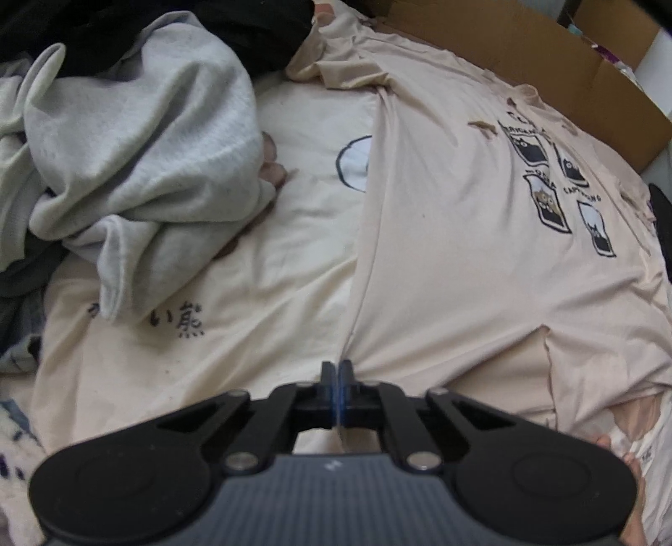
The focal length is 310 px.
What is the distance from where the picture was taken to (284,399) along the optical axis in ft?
0.284

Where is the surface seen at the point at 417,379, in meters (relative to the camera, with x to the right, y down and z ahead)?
(0.048, 0.051, 0.171)

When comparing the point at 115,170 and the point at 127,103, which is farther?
the point at 127,103

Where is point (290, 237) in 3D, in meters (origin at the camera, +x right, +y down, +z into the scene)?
(-0.033, -0.039, 0.219)

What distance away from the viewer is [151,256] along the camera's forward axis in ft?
0.539

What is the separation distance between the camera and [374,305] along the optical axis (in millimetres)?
191

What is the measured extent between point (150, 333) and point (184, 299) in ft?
0.111

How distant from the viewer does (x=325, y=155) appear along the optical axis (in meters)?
0.261

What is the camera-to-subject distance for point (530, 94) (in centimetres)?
42.6

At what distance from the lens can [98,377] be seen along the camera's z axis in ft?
0.519

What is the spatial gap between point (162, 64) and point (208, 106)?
7.2 cm

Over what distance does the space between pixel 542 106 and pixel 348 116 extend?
0.444 metres

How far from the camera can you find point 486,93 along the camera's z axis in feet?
1.232

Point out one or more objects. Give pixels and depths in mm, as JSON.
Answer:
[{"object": "cream bed sheet", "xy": [251, 273], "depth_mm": 201}, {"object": "beige T-shirt", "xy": [462, 251], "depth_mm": 222}, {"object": "crumpled grey sweatshirt", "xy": [138, 146], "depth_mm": 153}]

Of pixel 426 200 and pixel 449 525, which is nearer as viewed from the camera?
pixel 449 525

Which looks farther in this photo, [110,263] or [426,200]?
[426,200]

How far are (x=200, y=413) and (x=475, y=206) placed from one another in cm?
26.5

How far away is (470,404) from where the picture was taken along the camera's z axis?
77 mm
